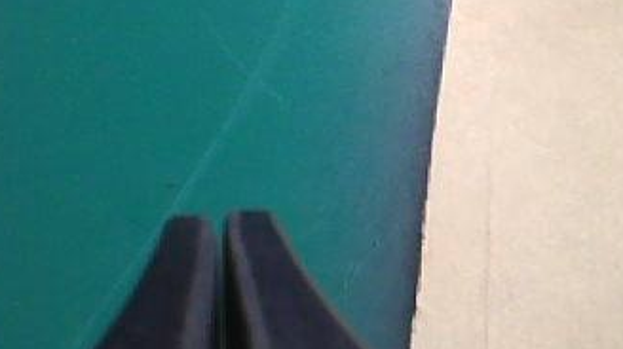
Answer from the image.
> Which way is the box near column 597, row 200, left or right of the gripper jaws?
Right.
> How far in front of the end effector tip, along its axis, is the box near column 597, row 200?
7.4 inches.
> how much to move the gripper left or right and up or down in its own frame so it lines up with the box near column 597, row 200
Right: 5.3 inches, down: 3.9 inches.
